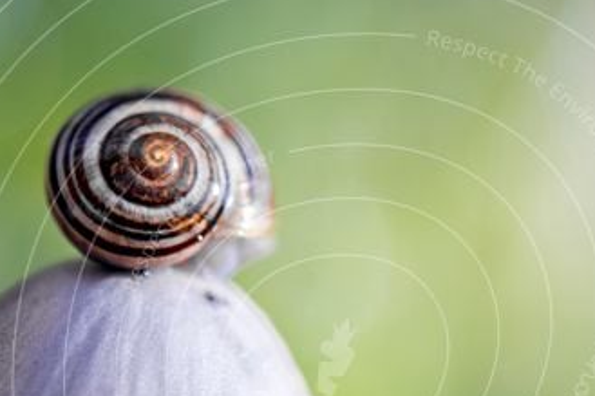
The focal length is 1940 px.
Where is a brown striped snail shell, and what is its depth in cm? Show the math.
Location: (160, 183)
Edges: (51, 160), (272, 208)
Size in the image = √((272 - 51)² + (208 - 160)²) = 226 px
True size ≈ 1.5 cm
Depth = focal length × true size / size in the image = 1940 × 1.5 / 226 = 12.9 cm
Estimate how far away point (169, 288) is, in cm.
12.8
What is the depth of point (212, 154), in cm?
12.7
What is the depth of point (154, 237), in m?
0.127
